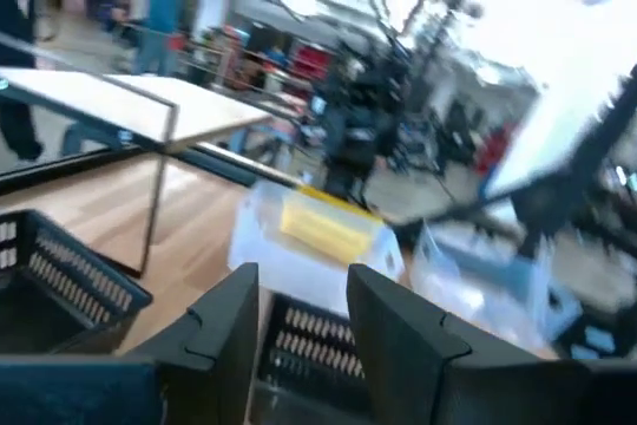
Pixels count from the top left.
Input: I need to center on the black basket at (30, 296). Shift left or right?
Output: left
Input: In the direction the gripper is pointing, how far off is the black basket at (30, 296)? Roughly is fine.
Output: about 18 cm
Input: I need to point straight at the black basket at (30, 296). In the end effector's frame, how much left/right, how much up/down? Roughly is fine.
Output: left 21 cm and down 12 cm
